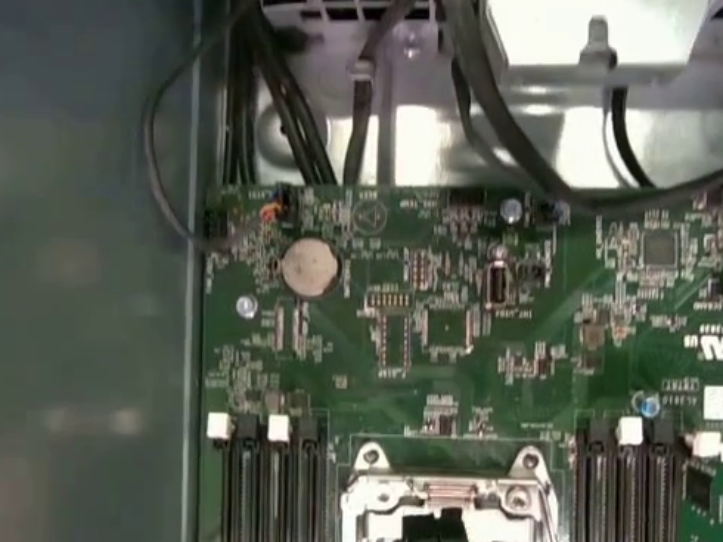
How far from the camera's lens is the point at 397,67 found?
228mm

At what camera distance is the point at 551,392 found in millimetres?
199

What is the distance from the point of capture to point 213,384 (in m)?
0.214

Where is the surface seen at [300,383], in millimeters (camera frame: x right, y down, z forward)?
(-22, 40, 210)

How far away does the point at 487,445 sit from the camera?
20.1 centimetres

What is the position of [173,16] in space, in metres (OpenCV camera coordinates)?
(-0.061, -0.082, 0.198)

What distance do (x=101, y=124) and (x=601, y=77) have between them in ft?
0.407

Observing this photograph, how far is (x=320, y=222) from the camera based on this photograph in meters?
0.214

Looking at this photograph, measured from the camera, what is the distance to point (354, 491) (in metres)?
0.202

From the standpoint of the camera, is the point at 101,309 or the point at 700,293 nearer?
the point at 101,309

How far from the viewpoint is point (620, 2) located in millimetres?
125

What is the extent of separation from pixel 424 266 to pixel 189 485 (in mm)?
113

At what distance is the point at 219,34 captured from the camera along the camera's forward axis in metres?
0.204

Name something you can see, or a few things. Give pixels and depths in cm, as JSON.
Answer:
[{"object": "green circuit board", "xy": [434, 306], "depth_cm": 20.7}, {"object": "round coin battery", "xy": [309, 265], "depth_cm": 20.7}]

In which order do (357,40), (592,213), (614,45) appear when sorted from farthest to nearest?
(357,40) > (592,213) > (614,45)

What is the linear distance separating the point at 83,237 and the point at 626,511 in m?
0.187

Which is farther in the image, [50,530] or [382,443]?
[382,443]

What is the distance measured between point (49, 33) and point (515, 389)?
0.168m
